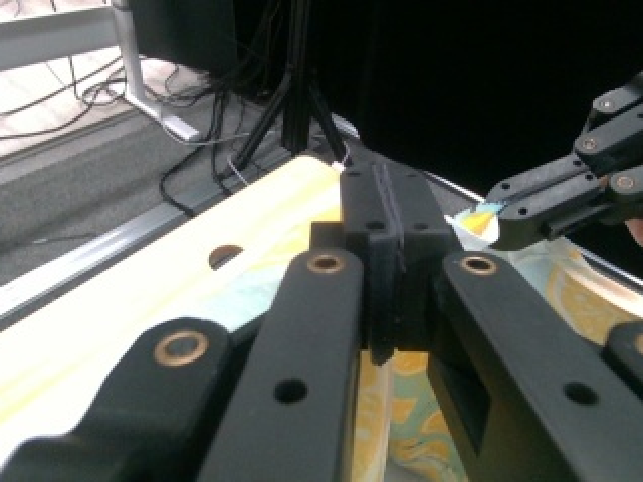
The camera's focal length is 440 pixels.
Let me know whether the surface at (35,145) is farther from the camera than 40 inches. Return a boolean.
True

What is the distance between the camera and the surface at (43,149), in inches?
63.6 inches

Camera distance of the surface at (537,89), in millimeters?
1155 millimeters

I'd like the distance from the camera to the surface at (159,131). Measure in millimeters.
1791 millimeters

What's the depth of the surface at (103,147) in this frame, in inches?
65.8 inches

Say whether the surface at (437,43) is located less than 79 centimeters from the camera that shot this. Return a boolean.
False

